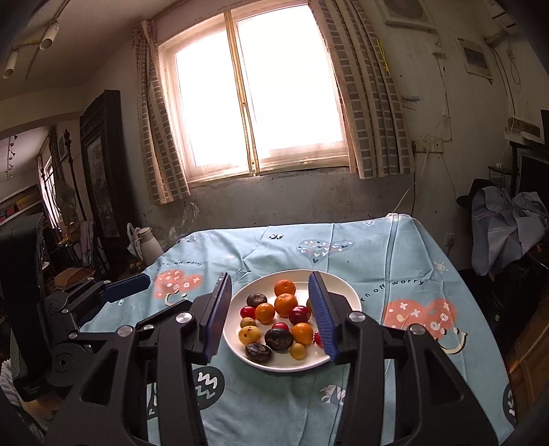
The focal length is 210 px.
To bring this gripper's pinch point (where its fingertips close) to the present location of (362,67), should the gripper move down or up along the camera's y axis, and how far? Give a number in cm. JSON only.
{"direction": "up", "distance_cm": 74.7}

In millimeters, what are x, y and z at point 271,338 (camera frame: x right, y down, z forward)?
(0, 180, 297)

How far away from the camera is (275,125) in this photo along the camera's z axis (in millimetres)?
1090

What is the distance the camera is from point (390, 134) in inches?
31.46

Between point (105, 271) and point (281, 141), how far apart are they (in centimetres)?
219.8

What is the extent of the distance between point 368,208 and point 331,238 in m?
0.624

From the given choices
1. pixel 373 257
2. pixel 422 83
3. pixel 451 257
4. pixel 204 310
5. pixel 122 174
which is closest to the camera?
pixel 204 310

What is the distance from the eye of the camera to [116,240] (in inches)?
57.65

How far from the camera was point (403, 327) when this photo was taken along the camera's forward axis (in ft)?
0.894

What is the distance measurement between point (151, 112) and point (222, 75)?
50.3cm

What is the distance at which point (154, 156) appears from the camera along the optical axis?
1114 millimetres

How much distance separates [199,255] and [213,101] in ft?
3.284

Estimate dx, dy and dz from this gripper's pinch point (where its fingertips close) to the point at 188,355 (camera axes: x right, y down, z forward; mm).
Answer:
(-31, 11, -67)

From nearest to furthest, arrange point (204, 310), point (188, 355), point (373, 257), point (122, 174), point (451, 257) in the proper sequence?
1. point (188, 355)
2. point (204, 310)
3. point (373, 257)
4. point (451, 257)
5. point (122, 174)

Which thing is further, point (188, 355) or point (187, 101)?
point (187, 101)

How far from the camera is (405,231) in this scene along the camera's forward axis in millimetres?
539

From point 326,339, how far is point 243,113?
1210 mm

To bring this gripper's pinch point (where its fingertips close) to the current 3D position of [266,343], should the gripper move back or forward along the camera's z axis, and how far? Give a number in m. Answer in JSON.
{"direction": "forward", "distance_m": 0.172}

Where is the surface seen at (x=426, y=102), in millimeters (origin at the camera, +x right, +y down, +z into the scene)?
(847, -666, 778)

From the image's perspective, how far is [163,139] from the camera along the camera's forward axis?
113.5 centimetres

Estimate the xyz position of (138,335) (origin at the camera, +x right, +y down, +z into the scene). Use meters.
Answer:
(-0.054, 0.045, 0.064)

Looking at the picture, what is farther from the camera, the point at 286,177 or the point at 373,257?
the point at 286,177

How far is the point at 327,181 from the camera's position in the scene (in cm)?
111.9

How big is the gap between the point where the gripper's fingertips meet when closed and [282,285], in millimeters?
306

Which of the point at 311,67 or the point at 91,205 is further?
the point at 91,205

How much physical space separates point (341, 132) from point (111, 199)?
1721 mm

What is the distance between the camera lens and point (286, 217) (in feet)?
4.129
